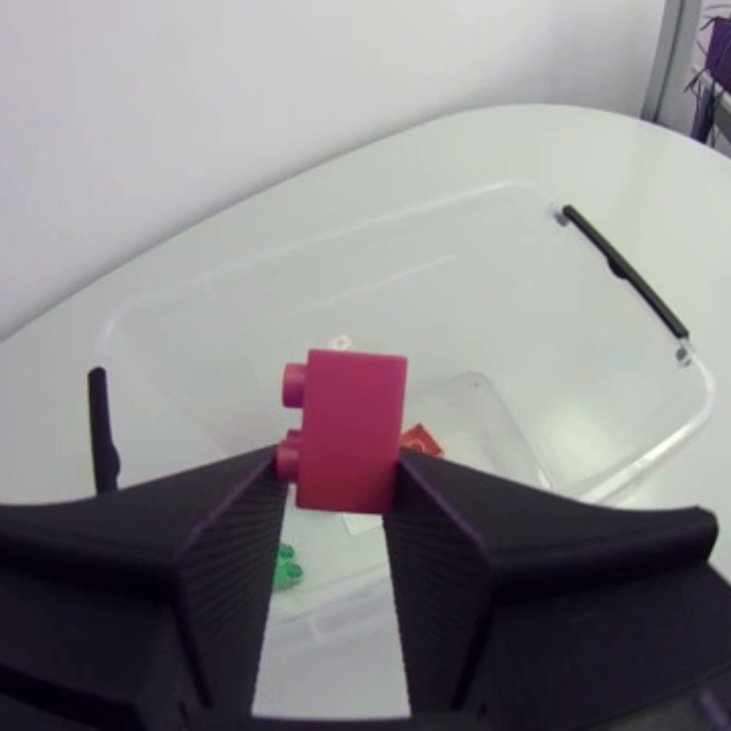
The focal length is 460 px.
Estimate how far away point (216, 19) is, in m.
0.400
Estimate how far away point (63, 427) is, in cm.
39.8
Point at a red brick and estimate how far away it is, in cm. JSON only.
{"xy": [350, 425], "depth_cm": 9.7}
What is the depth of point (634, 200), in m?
0.512
